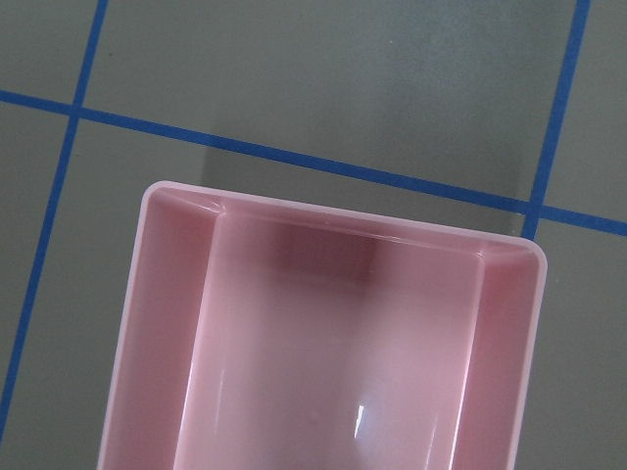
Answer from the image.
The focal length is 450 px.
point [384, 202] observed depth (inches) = 14.6
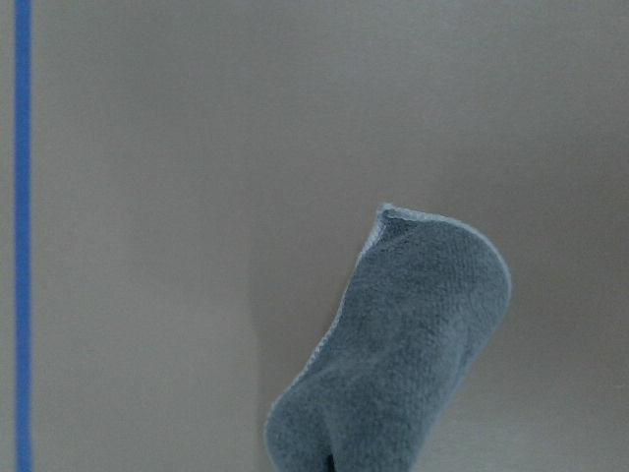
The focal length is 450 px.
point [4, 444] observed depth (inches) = 10.8
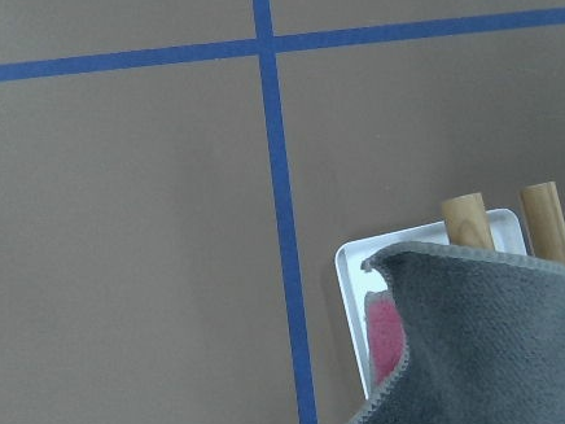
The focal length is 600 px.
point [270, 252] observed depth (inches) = 13.5
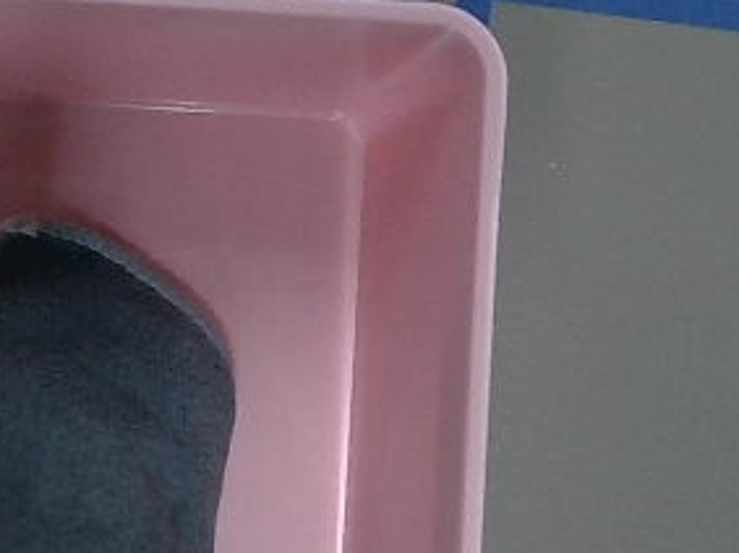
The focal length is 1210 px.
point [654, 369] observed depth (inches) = 14.1
